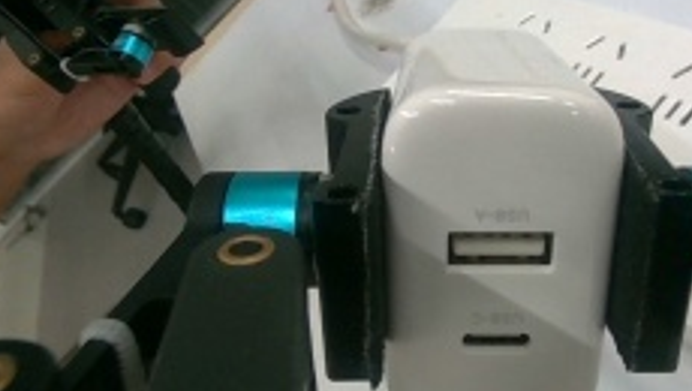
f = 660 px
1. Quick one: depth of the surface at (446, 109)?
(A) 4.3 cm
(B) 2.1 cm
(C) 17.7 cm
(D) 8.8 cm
D
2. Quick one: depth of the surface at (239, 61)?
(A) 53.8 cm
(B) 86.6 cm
A
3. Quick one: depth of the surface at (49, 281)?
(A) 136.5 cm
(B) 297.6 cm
B
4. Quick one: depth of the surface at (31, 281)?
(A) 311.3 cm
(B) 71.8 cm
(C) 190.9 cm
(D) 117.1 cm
A
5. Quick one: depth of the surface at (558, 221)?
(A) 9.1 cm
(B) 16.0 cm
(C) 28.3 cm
A
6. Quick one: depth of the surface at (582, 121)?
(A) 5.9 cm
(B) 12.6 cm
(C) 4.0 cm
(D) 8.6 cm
D
